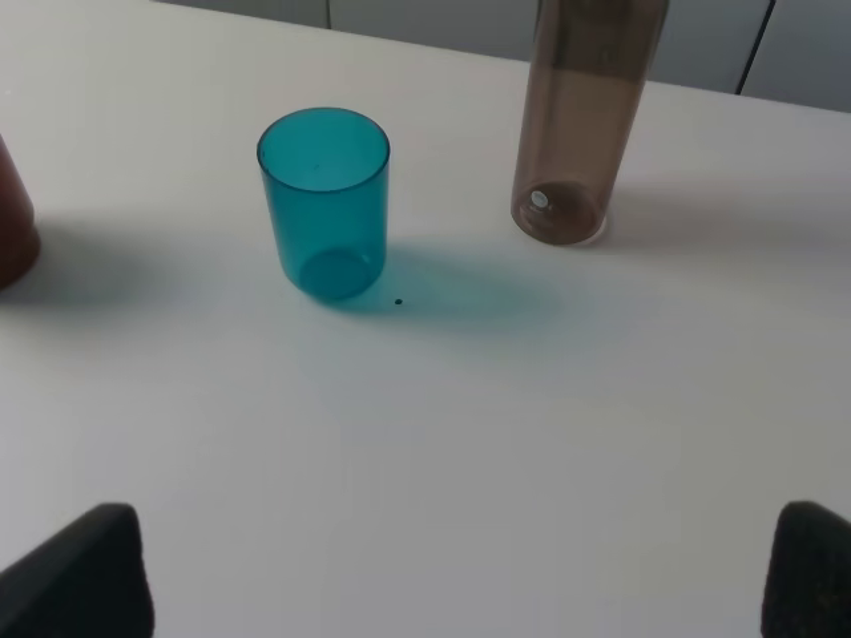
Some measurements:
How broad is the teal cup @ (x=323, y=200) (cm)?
around 6.4 centimeters
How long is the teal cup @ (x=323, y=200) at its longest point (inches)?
around 4.4 inches
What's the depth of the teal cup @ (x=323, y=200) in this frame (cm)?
around 41.2 centimeters
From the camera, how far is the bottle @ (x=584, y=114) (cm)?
around 44.6 centimeters
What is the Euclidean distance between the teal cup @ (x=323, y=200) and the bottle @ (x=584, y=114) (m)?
around 0.152 meters
